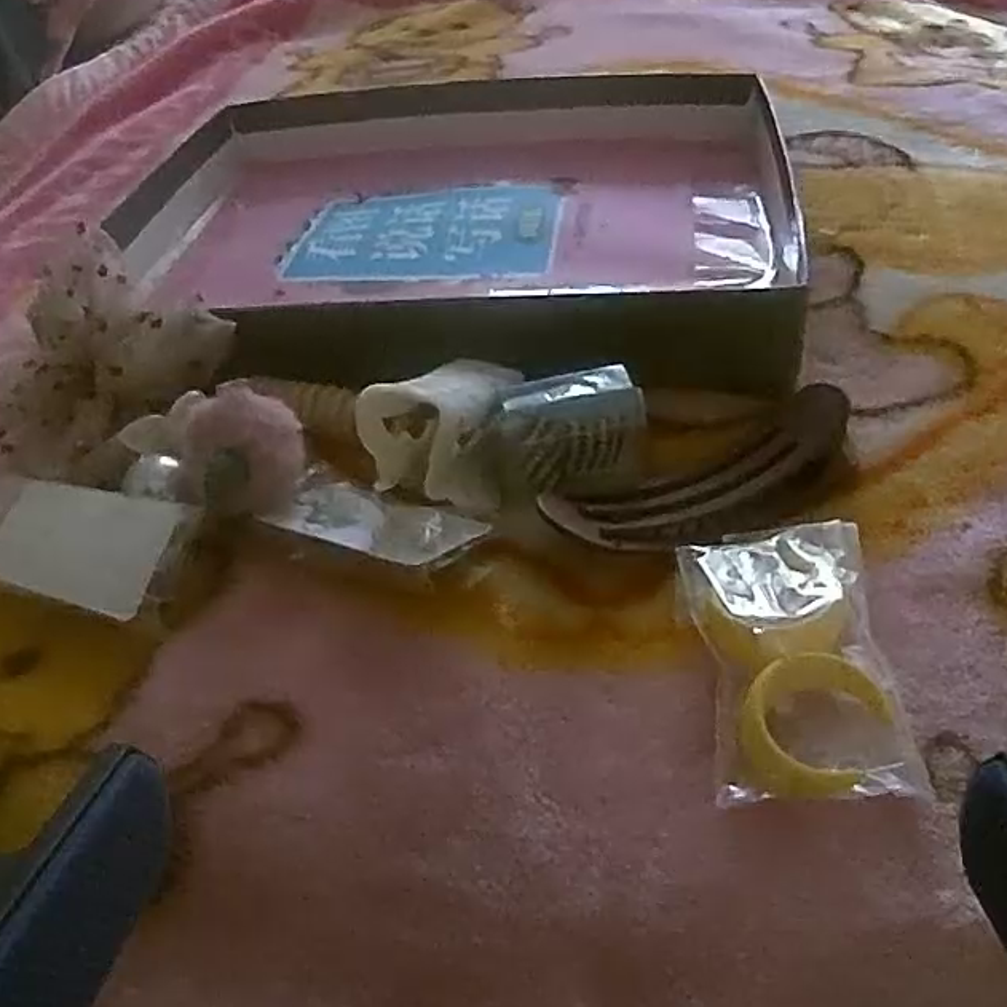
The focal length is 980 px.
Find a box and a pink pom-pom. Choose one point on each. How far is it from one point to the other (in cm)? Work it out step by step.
Box: at (374, 235), depth ≈ 43.8 cm
Pink pom-pom: at (240, 444), depth ≈ 27.6 cm
Difference across the image ≈ 10.5 cm
Depth difference = 43.8 - 27.6 = 16.2 cm
Total distance = √(difference across the image² + depth difference²) = √(10.5² + 16.2²) = 19.3 cm
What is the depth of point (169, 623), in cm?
26.7
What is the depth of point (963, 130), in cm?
50.4
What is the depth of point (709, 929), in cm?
19.9
